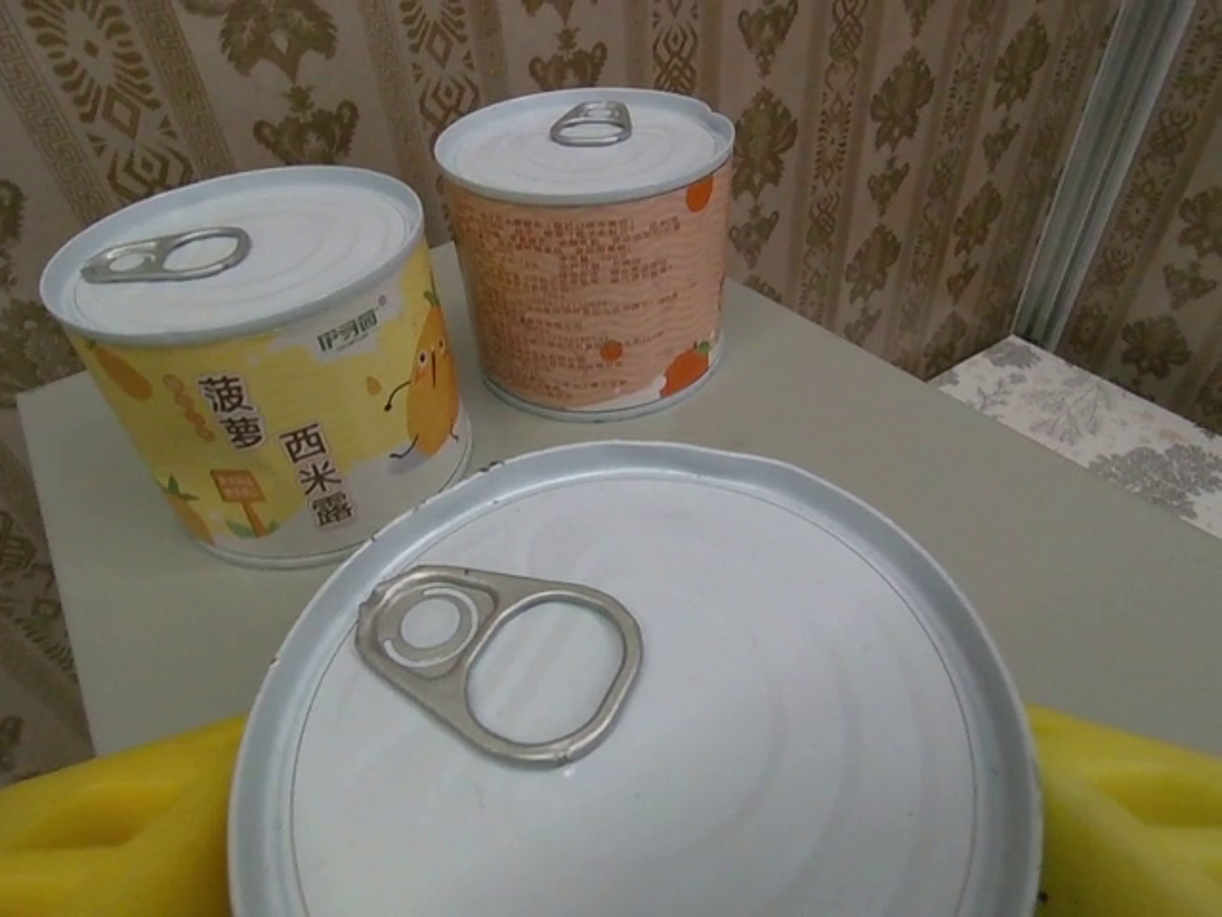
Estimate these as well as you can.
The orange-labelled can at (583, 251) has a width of 0.068 m.
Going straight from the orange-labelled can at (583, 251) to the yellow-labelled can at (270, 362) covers 0.071 m.
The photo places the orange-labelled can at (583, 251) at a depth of 0.168 m.
